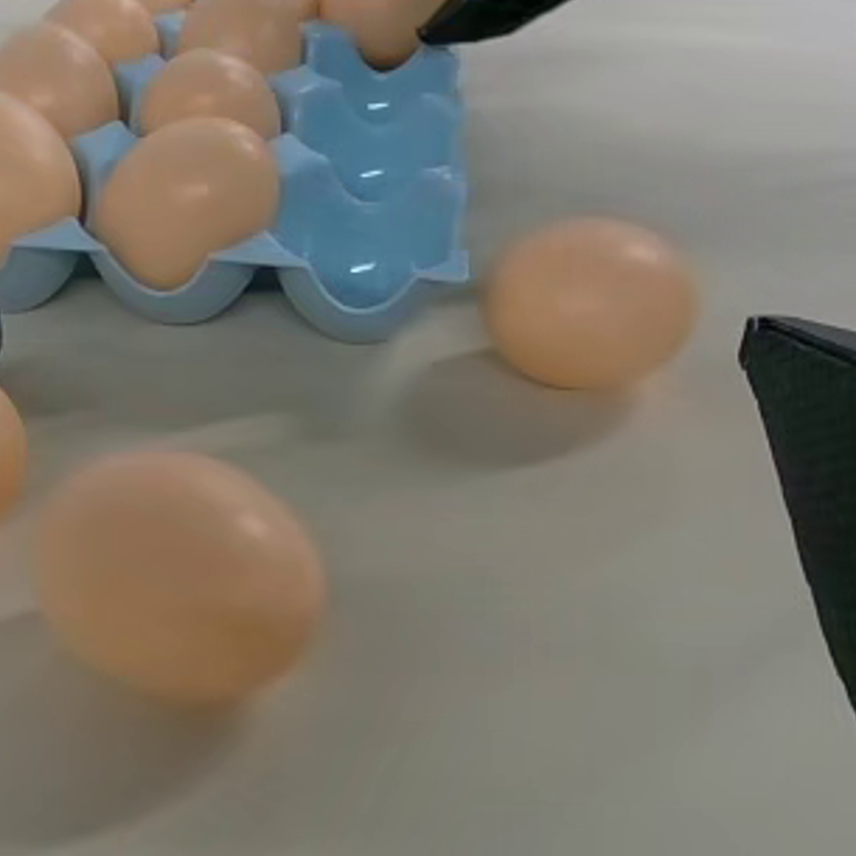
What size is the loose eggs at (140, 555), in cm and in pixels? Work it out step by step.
Real span ≈ 4.6 cm
Edges: (45, 508), (309, 640)
Span in the image = √((309 - 45)² + (640 - 508)²) = 295 px
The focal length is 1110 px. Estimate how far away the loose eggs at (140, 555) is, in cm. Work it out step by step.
Depth = focal length × real span / span in the image = 1110 × 4.6 / 295 = 17.3 cm
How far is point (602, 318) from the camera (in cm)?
23.9
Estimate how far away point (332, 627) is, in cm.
18.8
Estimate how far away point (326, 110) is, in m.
0.329
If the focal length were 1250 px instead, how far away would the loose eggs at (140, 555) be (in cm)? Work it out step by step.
Depth = focal length × real span / span in the image = 1250 × 4.6 / 295 = 19.5 cm
